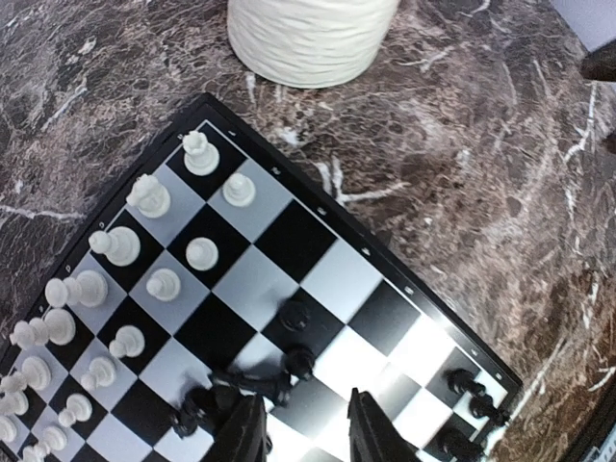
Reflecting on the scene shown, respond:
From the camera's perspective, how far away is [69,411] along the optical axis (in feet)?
0.413

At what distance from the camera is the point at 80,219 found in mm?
168

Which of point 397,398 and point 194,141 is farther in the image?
point 397,398

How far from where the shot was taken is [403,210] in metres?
0.195

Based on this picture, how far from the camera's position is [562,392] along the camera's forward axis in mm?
202

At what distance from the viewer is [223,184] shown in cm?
16.5

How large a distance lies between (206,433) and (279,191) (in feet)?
0.448

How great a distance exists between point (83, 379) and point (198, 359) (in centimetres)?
6.1

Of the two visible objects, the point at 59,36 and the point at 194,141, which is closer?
the point at 194,141

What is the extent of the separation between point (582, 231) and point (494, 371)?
0.160 meters

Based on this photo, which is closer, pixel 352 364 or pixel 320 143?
pixel 352 364

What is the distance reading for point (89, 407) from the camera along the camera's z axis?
0.139 metres

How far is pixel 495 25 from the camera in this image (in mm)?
228

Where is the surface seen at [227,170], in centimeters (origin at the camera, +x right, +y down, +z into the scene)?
(-3.7, -3.2, 16.6)

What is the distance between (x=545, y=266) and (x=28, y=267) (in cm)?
36.7

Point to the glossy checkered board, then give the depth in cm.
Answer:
(299, 236), 16.8 cm

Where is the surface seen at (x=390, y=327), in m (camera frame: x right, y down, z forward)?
(0.049, 0.052, 0.170)

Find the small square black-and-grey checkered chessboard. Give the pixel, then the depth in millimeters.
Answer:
[371,252], 173 millimeters

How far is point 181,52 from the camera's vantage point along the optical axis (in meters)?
0.186
